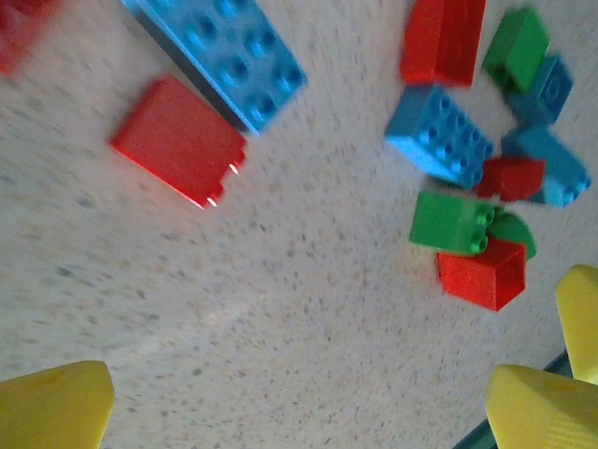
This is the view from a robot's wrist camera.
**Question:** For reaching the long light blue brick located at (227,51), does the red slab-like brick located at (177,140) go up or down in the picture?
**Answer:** up

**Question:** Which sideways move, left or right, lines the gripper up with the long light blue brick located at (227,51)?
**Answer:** left

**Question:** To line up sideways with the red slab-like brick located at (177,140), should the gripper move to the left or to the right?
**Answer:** left

